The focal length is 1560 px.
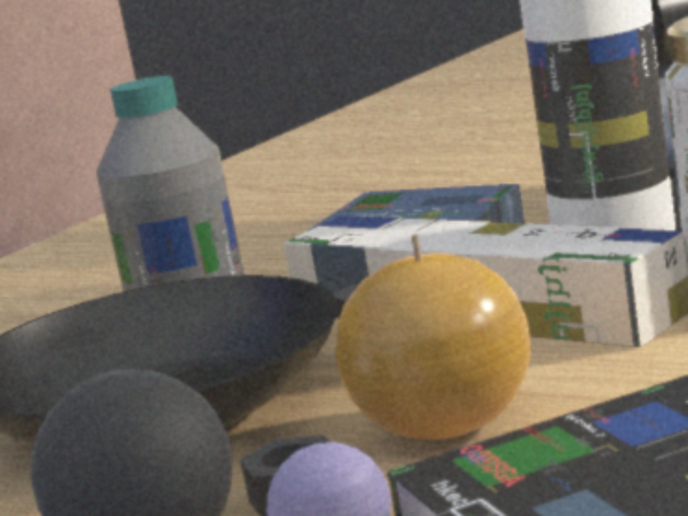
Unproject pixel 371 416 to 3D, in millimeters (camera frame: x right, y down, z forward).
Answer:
(10, 59, 577)

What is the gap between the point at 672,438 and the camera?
19.77 inches

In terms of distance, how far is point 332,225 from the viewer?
0.777 metres

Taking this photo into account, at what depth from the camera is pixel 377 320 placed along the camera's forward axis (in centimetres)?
56.1

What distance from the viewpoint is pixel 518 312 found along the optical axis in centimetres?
57.4

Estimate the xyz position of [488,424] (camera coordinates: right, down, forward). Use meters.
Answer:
(0.055, 0.064, 0.595)

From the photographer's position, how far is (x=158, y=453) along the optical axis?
0.494m

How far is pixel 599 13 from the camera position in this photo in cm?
70.5

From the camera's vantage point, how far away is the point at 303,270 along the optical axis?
0.759 metres

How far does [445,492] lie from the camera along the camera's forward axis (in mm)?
493

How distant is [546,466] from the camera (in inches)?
19.64
